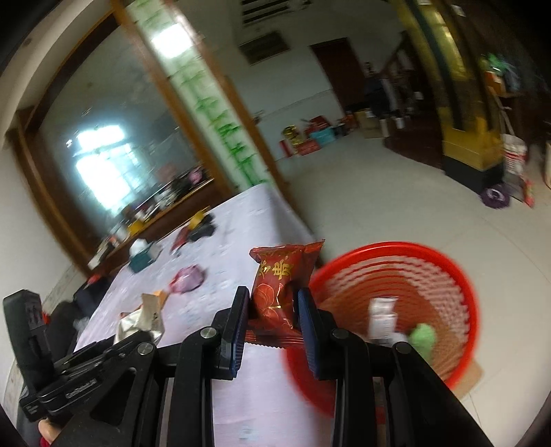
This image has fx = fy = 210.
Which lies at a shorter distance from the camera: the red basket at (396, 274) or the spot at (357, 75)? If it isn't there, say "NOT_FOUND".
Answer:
red basket at (396, 274)
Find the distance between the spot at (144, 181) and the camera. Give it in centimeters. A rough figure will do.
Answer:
109
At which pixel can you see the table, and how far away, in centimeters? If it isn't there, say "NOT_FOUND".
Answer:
(240, 395), 19 cm
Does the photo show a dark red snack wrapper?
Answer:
yes
